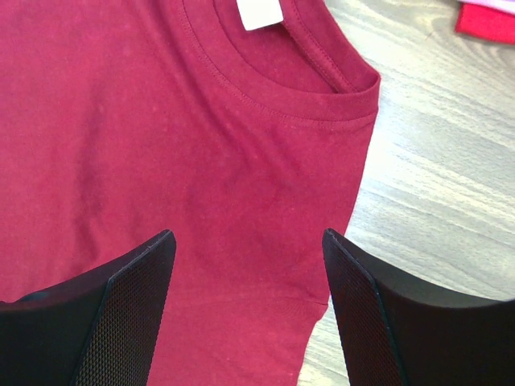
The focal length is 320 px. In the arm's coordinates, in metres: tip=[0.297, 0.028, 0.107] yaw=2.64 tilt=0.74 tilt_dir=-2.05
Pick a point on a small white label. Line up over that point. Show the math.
Small white label: pixel (258, 14)
Spot straight below the gripper: (254, 204)
Offset right in the image ≈ 0.005 m
Offset up in the image ≈ 0.126 m
Image right, in the arm's axes = (cos(yaw), sin(yaw)) = (cos(2.64), sin(2.64)) = (-0.877, 0.481)
Image up, in the arm's axes = (-sin(yaw), cos(yaw)) = (-0.481, -0.877)
Move = offset right * image right + offset up * image up = 0.005 * (-0.877, 0.481) + 0.126 * (-0.481, -0.877) = (-0.065, -0.108) m
New position = tip + move = (0.297, 0.028) + (-0.065, -0.108) = (0.232, -0.080) m
Length of the move = sqrt((-0.065)^2 + (-0.108)^2) = 0.126 m
Lined up before moving (within 0.02 m)? 0.126 >= 0.02, so no
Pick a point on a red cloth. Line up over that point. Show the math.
Red cloth: pixel (153, 117)
Spot straight below the gripper: (254, 204)
Offset right in the image ≈ -0.074 m
Offset up in the image ≈ 0.066 m
Image right, in the arm's axes = (cos(yaw), sin(yaw)) = (cos(2.64), sin(2.64)) = (-0.877, 0.481)
Image up, in the arm's axes = (-sin(yaw), cos(yaw)) = (-0.481, -0.877)
Move = offset right * image right + offset up * image up = -0.074 * (-0.877, 0.481) + 0.066 * (-0.481, -0.877) = (0.033, -0.093) m
New position = tip + move = (0.297, 0.028) + (0.033, -0.093) = (0.330, -0.065) m
Length of the move = sqrt(0.033^2 + (-0.093)^2) = 0.099 m
Lined up before moving (within 0.02 m)? 0.099 >= 0.02, so no
